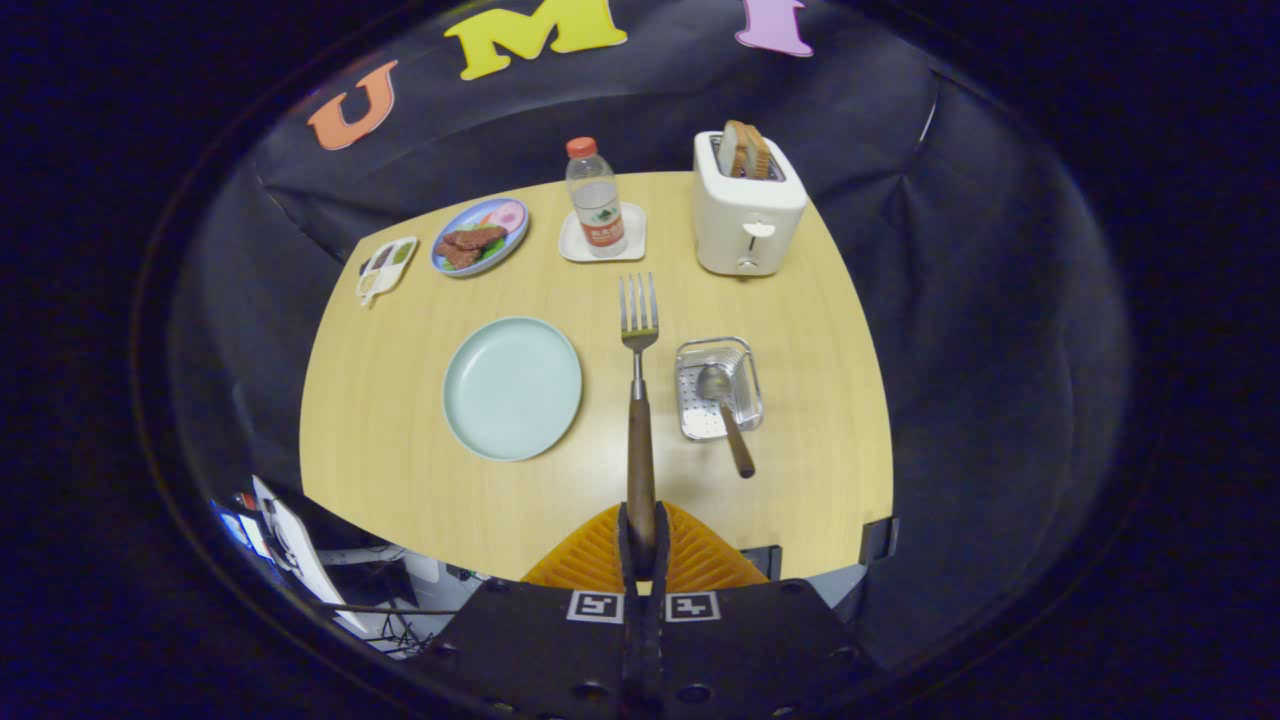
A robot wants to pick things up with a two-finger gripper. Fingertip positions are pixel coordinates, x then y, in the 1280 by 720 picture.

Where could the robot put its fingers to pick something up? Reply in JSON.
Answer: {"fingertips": [[558, 164], [610, 157]]}

